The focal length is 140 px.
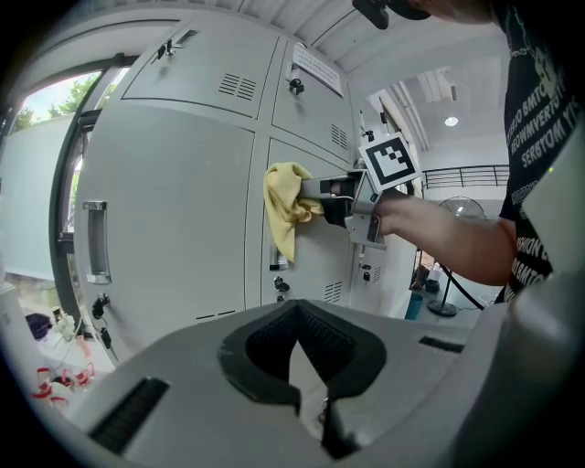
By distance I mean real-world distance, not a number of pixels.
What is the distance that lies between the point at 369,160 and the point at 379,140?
0.032m

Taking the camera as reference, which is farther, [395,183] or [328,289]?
[328,289]

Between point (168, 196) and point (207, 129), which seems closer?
point (168, 196)

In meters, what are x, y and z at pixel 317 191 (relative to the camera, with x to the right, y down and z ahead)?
(0.037, -0.064, 0.206)

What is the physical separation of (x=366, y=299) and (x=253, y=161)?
602mm

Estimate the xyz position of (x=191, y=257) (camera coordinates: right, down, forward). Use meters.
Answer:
(-0.148, 0.036, 0.172)

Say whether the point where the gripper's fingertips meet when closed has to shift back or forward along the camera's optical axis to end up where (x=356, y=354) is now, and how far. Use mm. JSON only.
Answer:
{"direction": "back", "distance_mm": 68}

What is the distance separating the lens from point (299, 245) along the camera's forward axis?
0.938 ft

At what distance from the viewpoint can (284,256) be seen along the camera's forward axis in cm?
26.2

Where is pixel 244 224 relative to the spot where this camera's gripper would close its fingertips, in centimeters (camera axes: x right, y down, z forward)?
(-8.9, -6.7, 11.0)

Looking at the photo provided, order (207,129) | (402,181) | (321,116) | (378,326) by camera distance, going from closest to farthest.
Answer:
(378,326)
(402,181)
(207,129)
(321,116)

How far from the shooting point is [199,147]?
0.167 metres

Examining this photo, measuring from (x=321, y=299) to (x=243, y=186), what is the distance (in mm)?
317

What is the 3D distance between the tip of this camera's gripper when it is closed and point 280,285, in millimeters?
149

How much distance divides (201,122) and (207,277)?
247 mm

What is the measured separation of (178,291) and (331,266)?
32.6 cm

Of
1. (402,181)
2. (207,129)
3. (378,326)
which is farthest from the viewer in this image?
(207,129)

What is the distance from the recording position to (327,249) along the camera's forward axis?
336 mm

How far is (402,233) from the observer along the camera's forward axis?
0.588 feet

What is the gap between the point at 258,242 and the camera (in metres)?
0.236

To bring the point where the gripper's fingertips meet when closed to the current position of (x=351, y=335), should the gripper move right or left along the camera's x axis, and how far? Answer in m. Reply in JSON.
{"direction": "right", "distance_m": 0.019}

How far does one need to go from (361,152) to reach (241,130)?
0.201 m

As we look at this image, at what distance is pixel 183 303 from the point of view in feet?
0.530

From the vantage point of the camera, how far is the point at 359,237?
0.203 m

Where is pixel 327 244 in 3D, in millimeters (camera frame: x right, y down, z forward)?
(84, 29, 335)

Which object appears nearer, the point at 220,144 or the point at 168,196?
the point at 168,196

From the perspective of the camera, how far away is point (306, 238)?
29.6 cm
